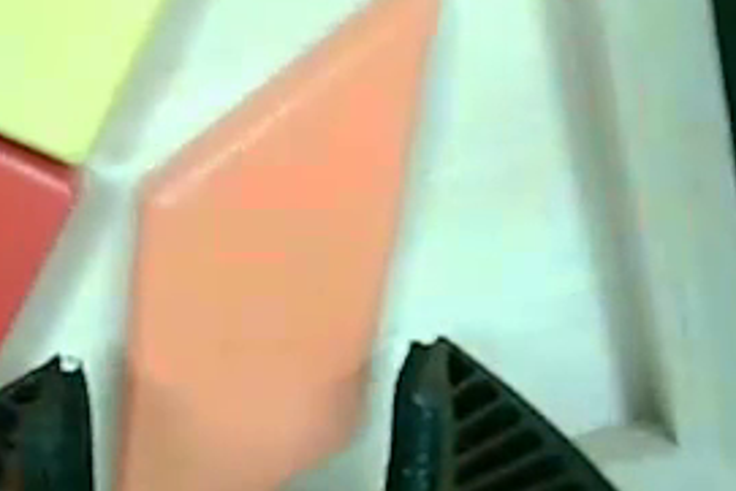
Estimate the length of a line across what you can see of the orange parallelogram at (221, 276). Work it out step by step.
True size ≈ 2.9 cm
Endpoints: (131, 259), (382, 308)
Apparent size = √((382 − 131)² + (308 − 259)²) = 256 px
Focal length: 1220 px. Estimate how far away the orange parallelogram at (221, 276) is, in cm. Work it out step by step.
Distance = focal length × true size ÷ apparent size = 1220 × 2.9 ÷ 256 = 13.8 cm
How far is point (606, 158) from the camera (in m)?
0.133
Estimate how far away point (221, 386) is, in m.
0.139
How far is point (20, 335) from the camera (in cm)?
13.6
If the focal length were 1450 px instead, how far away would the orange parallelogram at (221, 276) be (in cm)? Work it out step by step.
Distance = focal length × true size ÷ apparent size = 1450 × 2.9 ÷ 256 = 16.4 cm
